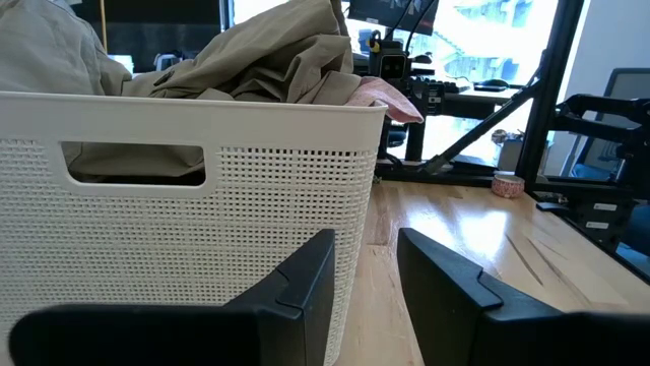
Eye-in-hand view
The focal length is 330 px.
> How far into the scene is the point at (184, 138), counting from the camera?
It's roughly 17.0 centimeters from the lens.
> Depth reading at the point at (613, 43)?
Its depth is about 279.6 centimeters.
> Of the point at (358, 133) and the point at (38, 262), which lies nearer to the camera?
Looks like the point at (358, 133).
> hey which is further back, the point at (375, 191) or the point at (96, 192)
the point at (375, 191)
